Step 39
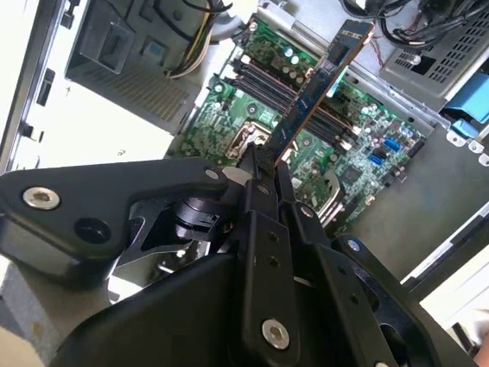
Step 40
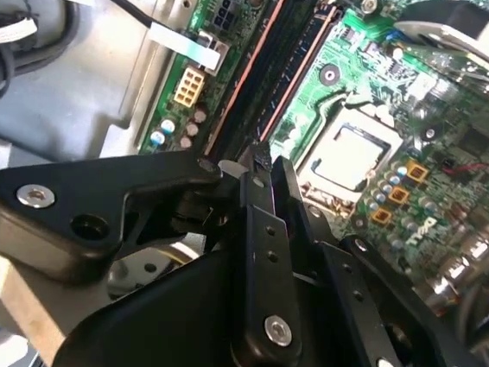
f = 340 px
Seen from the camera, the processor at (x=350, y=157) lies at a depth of 210 millimeters.
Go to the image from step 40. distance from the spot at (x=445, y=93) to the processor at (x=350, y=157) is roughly 65 millimeters
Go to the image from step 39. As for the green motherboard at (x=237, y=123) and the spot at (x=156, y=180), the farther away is the green motherboard at (x=237, y=123).
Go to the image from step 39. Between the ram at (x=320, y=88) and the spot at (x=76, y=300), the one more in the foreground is the spot at (x=76, y=300).
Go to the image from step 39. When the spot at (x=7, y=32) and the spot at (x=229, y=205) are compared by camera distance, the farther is the spot at (x=7, y=32).
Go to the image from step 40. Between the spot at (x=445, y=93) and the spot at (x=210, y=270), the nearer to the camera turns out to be the spot at (x=210, y=270).
